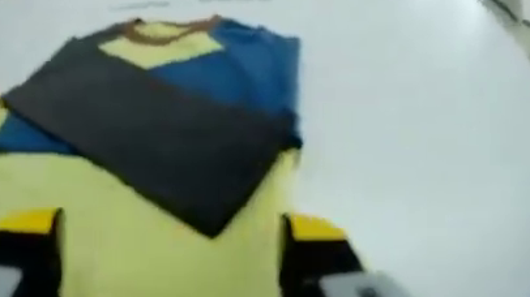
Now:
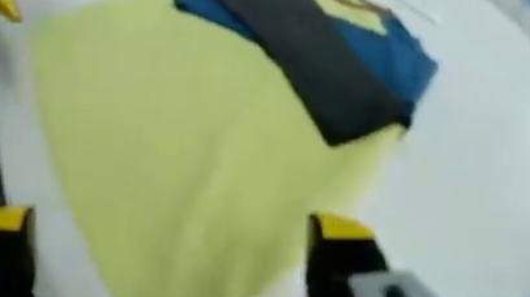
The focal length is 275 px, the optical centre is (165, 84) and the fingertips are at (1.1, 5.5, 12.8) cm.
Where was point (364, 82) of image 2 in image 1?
[219, 128]
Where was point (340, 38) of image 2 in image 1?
[171, 87]
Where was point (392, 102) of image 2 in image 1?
[265, 127]
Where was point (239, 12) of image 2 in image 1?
[50, 128]
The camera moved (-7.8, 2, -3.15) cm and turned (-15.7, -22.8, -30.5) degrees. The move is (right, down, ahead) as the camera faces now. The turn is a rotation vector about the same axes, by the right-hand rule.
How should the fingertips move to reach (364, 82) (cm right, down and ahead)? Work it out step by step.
Match in image 1: (219, 128)
Lens distortion: too large to triangulate
Depth by eye ≈ 19.8 cm
Right of the camera ≈ 17.7 cm
Down from the camera ≈ -0.2 cm
From the fingertips = (right, down, depth) - fingertips = (17.7, -0.2, 19.8) - (1.1, 5.5, 12.8) = (16.6, -5.7, 7.0) cm
Is that point where the fingertips would close? no
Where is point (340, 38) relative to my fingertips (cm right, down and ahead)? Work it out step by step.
Match in image 1: (171, 87)
Lens distortion: too large to triangulate
Depth by eye ≈ 24.7 cm
Right of the camera ≈ 18.5 cm
Down from the camera ≈ -5.0 cm
From the fingertips = (right, down, depth) - fingertips = (18.5, -5.0, 24.7) - (1.1, 5.5, 12.8) = (17.4, -10.5, 11.9) cm
Is that point where the fingertips would close? no
